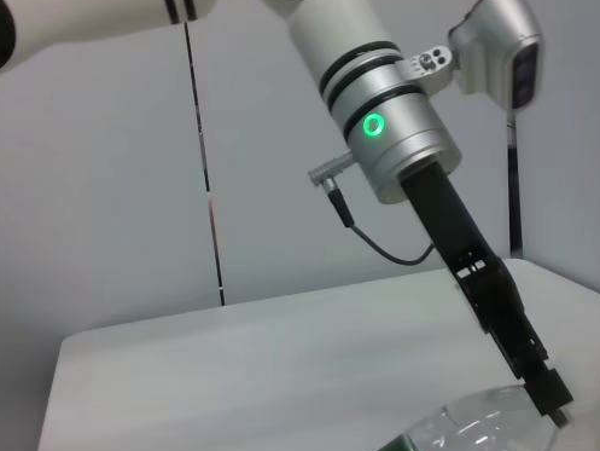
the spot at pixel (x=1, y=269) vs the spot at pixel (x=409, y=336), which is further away The spot at pixel (x=1, y=269), it's more distant.
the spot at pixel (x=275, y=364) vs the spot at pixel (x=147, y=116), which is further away The spot at pixel (x=147, y=116), it's more distant.
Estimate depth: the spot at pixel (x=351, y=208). Estimated at 959 millimetres.
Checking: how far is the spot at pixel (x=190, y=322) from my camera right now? It's about 881 millimetres away.
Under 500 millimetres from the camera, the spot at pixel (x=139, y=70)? no
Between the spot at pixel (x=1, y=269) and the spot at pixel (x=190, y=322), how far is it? It comes to 230 millimetres.
